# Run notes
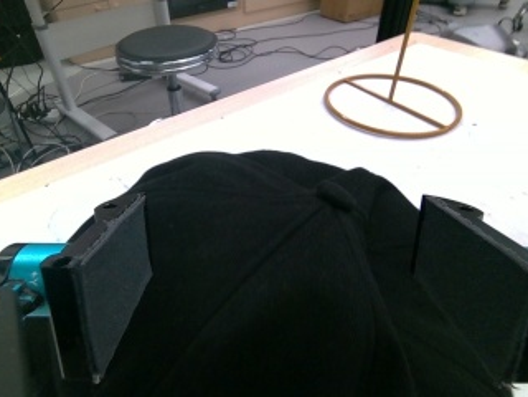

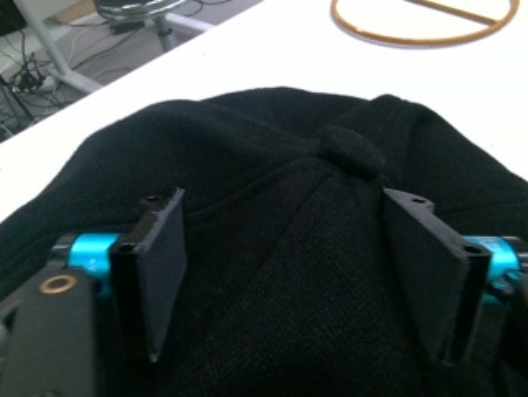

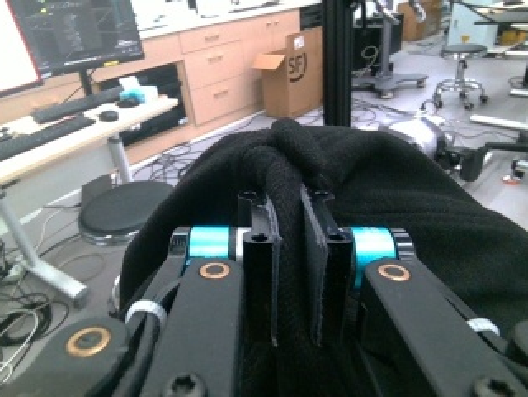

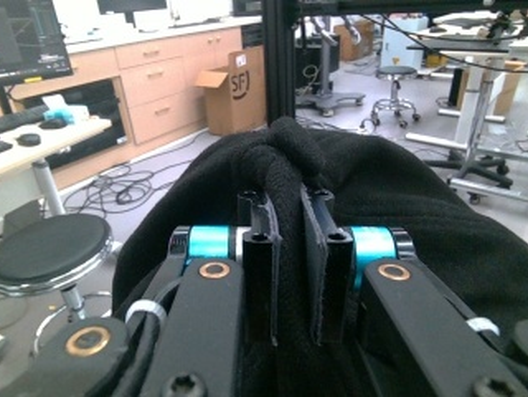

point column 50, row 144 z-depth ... 1171 mm.
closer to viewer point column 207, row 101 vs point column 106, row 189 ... Point column 106, row 189.
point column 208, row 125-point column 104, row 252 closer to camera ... Point column 104, row 252.
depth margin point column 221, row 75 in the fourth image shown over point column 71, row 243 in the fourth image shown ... 1722 mm.
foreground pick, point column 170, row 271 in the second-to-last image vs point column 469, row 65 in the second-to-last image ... Point column 170, row 271 in the second-to-last image.
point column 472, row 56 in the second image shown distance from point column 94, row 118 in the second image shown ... 304 mm.
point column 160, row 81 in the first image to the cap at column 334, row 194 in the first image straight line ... 1984 mm.
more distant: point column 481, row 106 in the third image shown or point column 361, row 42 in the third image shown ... Point column 361, row 42 in the third image shown.
